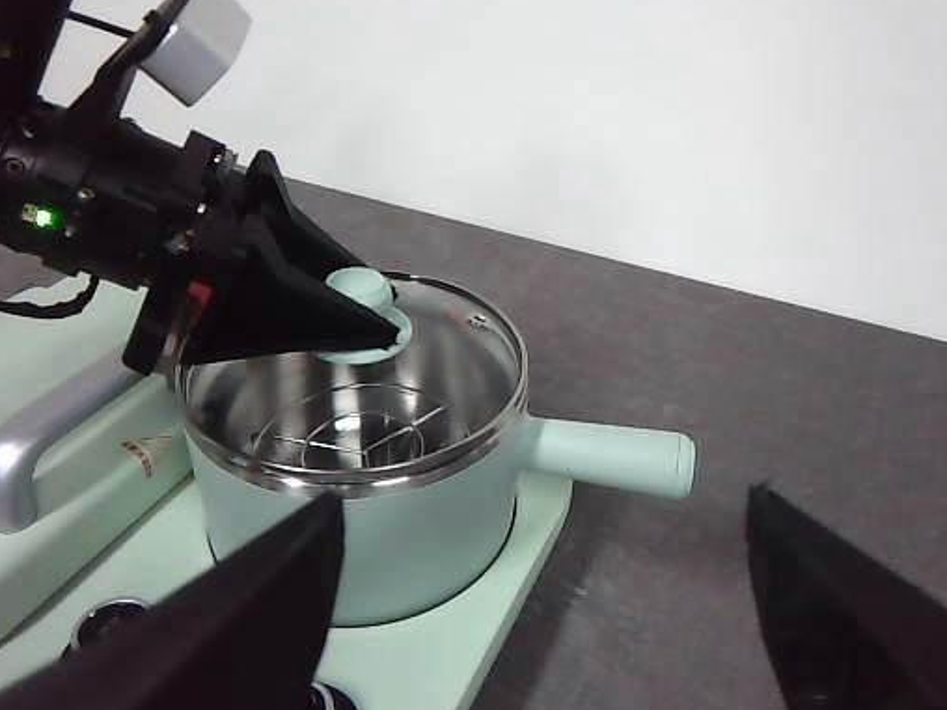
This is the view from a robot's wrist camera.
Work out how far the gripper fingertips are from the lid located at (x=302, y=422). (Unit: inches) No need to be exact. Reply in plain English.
Measured at the fingertips, my distance to the lid located at (x=302, y=422) is 13 inches.
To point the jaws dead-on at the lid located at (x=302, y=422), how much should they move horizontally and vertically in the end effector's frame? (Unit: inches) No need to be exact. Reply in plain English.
To center the lid located at (x=302, y=422) on the tool axis, the gripper moves 5 inches left and 5 inches down.
